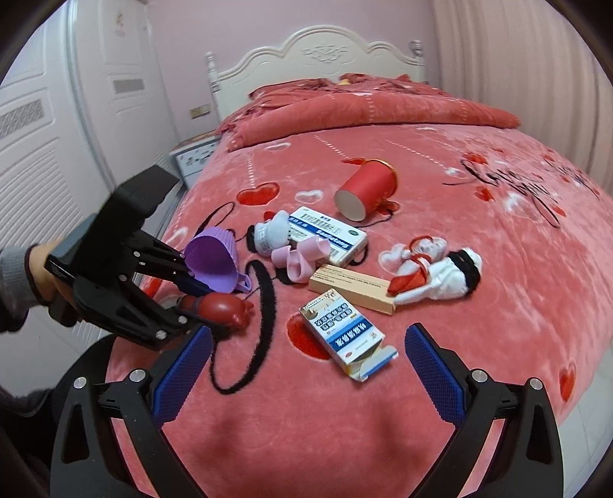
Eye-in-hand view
[request] Is the surface at (333, 165) nearer to the point the photo was taken from than the surface at (207, 77)?
[reply] yes
[request] Distance of the surface at (228, 402) from the lens in inches?
[reply] As far as I can tell, the surface at (228, 402) is 6.3 inches from the camera.
[request] How far is the surface at (158, 97) from me, looking through this camera in inches?
[reply] Relative to the camera, the surface at (158, 97) sits at a depth of 48.2 inches.
[request] distance camera the surface at (236, 420)
Measure in inches.
[reply] From the viewpoint of this photo, the surface at (236, 420) is 5.8 inches away.
[request] How far is the surface at (360, 177) from me, looking through this camera in inches?
[reply] The image puts the surface at (360, 177) at a depth of 12.0 inches.
[request] Not the pixel distance, the real one: how far is the surface at (207, 77) from the surface at (131, 384) in inches?
[reply] The direct distance between the surface at (207, 77) and the surface at (131, 384) works out to 82.8 inches.
[request] In three-dimensional space, how far apart are the surface at (360, 177) and the surface at (228, 402) in inches?
[reply] The distance from the surface at (360, 177) to the surface at (228, 402) is 12.0 inches.
[request] How much distance separates the camera from the surface at (131, 384) in inches?
[reply] Measured from the camera, the surface at (131, 384) is 2.3 inches away.
